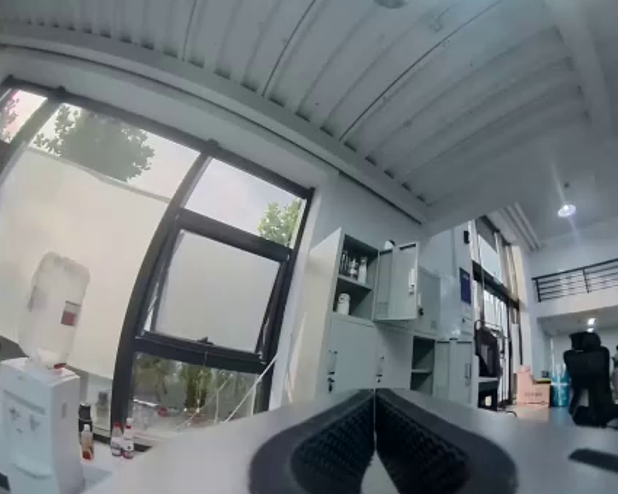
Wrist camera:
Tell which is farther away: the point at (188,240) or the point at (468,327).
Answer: The point at (468,327)
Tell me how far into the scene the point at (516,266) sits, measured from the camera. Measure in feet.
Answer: 14 feet
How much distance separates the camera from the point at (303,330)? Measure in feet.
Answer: 4 feet
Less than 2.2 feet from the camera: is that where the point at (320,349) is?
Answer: No
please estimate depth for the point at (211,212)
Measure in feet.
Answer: 6 feet
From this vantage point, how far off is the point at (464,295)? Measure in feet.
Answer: 7 feet
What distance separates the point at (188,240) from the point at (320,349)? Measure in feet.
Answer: 4 feet
